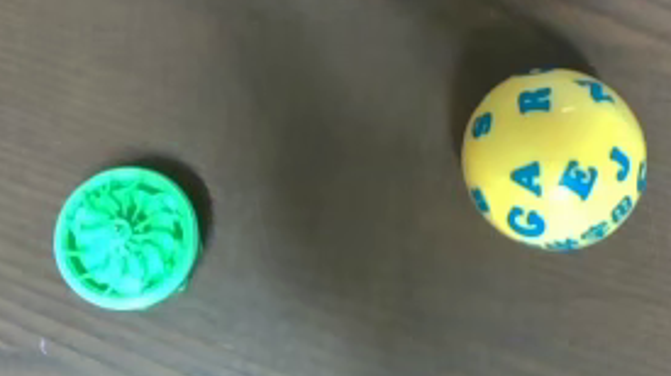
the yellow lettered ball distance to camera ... 26.2 cm
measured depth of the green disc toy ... 28.6 cm
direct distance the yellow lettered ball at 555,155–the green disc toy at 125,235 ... 15.3 cm
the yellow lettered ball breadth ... 6.2 cm
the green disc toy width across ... 5.2 cm
